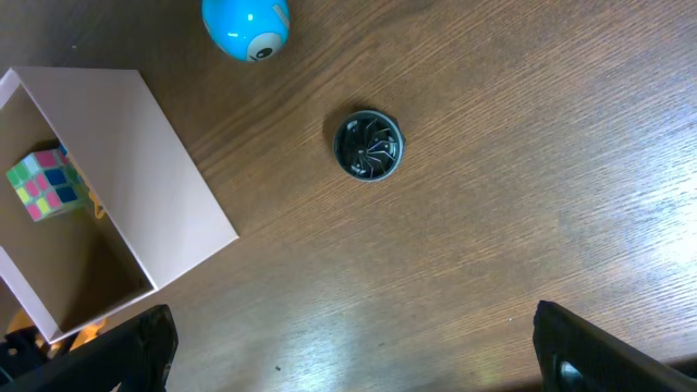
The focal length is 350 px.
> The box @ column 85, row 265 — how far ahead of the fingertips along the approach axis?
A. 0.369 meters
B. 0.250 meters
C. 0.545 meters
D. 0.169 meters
B
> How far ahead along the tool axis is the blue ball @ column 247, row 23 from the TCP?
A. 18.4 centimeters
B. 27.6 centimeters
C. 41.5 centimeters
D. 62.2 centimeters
A
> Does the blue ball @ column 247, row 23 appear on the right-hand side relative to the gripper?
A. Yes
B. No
B
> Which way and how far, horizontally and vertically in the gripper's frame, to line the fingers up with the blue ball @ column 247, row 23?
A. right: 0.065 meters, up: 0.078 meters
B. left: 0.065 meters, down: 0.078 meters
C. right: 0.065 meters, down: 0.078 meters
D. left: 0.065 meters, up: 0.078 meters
D
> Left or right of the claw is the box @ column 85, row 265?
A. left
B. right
A
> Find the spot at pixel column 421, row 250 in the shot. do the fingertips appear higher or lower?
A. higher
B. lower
B
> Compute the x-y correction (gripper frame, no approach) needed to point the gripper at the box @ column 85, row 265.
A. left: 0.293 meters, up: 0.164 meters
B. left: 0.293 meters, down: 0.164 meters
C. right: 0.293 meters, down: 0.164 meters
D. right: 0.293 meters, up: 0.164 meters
B
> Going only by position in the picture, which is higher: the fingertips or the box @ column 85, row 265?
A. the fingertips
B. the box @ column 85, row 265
B
